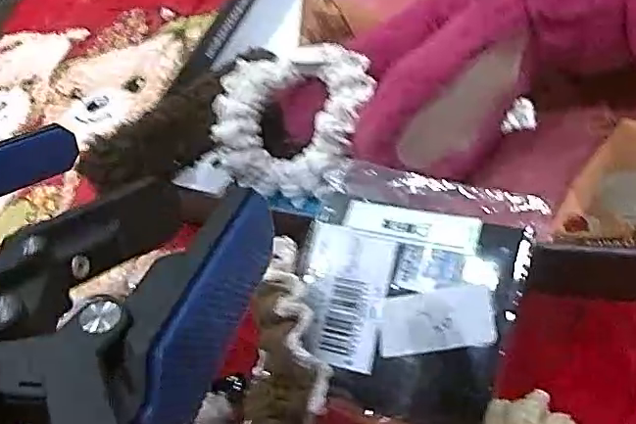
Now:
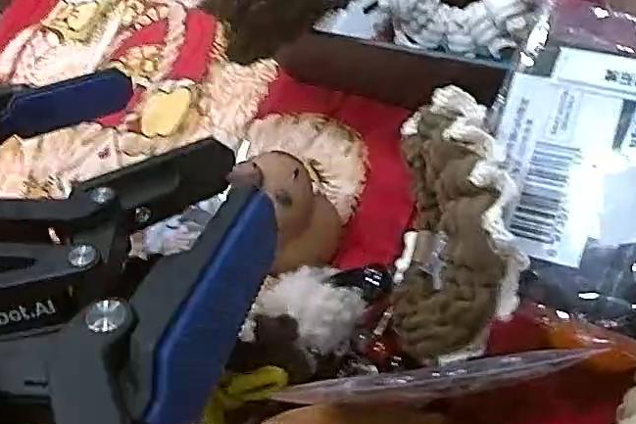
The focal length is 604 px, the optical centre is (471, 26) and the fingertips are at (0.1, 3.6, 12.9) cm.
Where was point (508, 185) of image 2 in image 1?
[306, 314]
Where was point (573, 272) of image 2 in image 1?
[368, 378]
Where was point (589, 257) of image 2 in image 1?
[379, 366]
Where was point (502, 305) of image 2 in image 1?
[316, 403]
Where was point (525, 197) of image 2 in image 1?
[328, 320]
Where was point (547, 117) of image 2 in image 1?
[341, 258]
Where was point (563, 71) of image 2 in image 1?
[352, 221]
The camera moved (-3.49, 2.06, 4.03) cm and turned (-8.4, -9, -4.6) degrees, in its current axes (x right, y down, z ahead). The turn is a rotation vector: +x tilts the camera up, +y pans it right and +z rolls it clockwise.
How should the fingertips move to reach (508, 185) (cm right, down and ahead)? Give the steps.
Same point in image 1: (306, 314)
Lens distortion: too large to triangulate
Depth ~ 12.8 cm
Right of the camera = (x - centre x) * depth / focal length = (508 - 471) * 12.8 / 604 = 0.8 cm
Down from the camera = (y - centre y) * depth / focal length = (185 - 26) * 12.8 / 604 = 3.4 cm
From the fingertips = (right, down, depth) - fingertips = (0.8, 3.4, 12.8) - (0.1, 3.6, 12.9) = (0.7, -0.2, -0.1) cm
Is that point where the fingertips would close? yes
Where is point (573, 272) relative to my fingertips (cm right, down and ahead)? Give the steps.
Same point in image 1: (368, 378)
Lens distortion: too large to triangulate
Depth ~ 12.5 cm
Right of the camera ~ 2.3 cm
Down from the camera ~ 5.5 cm
From the fingertips = (right, down, depth) - fingertips = (2.3, 5.5, 12.5) - (0.1, 3.6, 12.9) = (2.2, 1.9, -0.4) cm
Is that point where the fingertips would close? maybe
